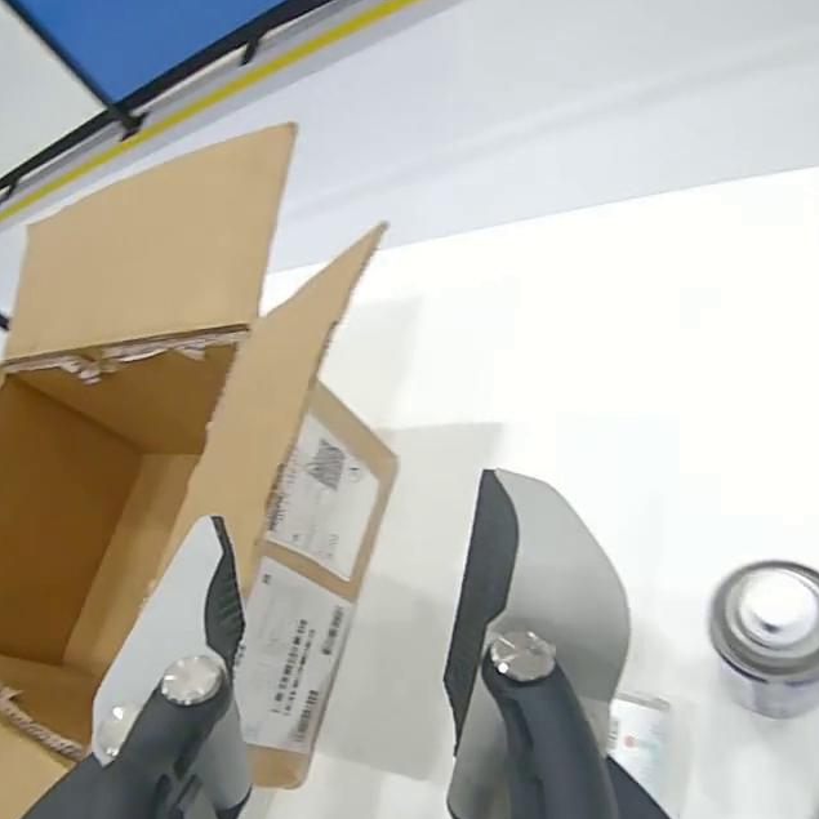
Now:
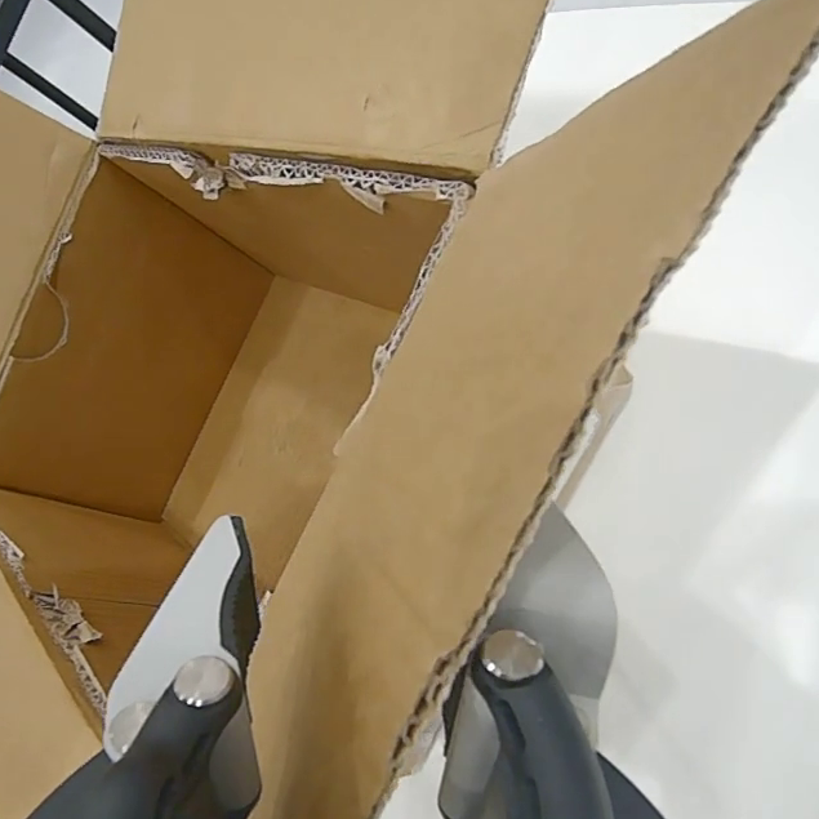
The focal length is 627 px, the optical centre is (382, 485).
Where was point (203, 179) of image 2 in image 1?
[86, 371]
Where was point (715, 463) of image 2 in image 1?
[447, 486]
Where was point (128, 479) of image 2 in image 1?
[27, 631]
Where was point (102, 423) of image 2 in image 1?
[4, 581]
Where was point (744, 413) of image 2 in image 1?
[457, 453]
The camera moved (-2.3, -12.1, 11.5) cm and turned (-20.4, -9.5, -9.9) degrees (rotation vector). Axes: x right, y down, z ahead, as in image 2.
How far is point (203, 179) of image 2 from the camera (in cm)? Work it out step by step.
Match in image 1: (86, 371)
Lens distortion: too large to triangulate
Depth by eye ≈ 32.5 cm
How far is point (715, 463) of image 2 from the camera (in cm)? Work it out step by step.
Match in image 1: (447, 486)
Lens distortion: small
With the camera's turn undone = (447, 486) rotated by (20.4, 9.5, 9.9) degrees = (583, 272)
Parallax in y = 272 - 463 = -191 px
Pixels from centre = 272 - 485 = -213 px
Depth = (focal length * move down - pixels from centre * move ahead) / parallax = (627 * (-12.1) - (-213) * 11.5) / (-191) = (-7586.7 - (-2449.5)) / (-191) = -5137.2 / (-191) = 26.9 cm
